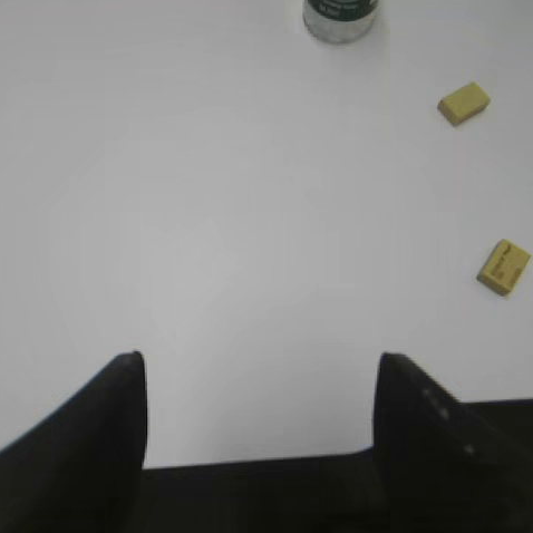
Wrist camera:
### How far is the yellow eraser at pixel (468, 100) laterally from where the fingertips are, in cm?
right 16.1 centimeters

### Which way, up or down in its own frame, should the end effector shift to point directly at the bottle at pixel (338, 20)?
up

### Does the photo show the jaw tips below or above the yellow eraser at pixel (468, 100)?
below

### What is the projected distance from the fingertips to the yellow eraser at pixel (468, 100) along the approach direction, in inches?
about 12.7 inches

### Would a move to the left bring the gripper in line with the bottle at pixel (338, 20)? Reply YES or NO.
NO

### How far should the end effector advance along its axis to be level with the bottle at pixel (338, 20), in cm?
about 35.5 centimeters

